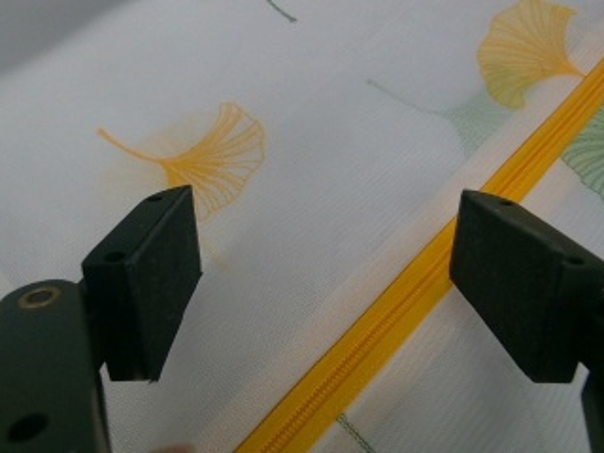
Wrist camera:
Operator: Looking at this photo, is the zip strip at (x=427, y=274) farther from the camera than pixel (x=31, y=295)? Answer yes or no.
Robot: yes
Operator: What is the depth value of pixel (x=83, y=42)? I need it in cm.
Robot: 16.3 centimetres
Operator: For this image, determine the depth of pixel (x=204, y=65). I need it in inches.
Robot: 6.0 inches
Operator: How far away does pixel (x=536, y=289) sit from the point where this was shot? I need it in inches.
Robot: 2.8 inches
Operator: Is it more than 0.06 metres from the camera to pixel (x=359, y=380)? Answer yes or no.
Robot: yes
